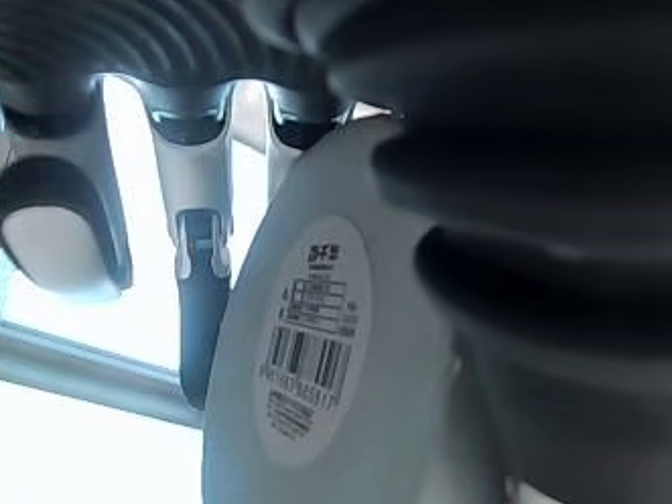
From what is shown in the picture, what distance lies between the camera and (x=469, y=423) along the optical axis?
0.253 ft

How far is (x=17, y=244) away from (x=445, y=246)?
7.9 centimetres

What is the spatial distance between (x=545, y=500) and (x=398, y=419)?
0.022 metres

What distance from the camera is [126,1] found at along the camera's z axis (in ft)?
0.250

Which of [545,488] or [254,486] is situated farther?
[254,486]

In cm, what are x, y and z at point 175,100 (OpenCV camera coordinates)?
(-3.1, -2.9, 12.3)

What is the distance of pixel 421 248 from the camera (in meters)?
0.073

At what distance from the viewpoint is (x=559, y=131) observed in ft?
0.184

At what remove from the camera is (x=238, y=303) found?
133 mm

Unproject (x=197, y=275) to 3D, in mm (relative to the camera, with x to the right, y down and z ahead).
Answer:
(-35, 6, 154)

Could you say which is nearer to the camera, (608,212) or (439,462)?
(608,212)

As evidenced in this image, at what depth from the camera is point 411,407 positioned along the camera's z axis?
3.23 inches

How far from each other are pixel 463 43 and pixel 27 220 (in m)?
0.082

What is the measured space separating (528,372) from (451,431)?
16 mm

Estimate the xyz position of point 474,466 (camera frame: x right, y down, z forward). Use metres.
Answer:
(0.018, 0.028, 0.077)

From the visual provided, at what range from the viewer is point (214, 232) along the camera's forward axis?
0.508 feet

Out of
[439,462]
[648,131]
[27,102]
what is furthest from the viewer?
[27,102]

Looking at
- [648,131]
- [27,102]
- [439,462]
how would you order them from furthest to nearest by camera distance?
[27,102]
[439,462]
[648,131]

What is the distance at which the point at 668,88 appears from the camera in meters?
0.052

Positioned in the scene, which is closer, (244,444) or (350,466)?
(350,466)

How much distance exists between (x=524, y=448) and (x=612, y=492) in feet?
0.033

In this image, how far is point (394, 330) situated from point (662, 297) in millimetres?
36

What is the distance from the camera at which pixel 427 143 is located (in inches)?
2.51
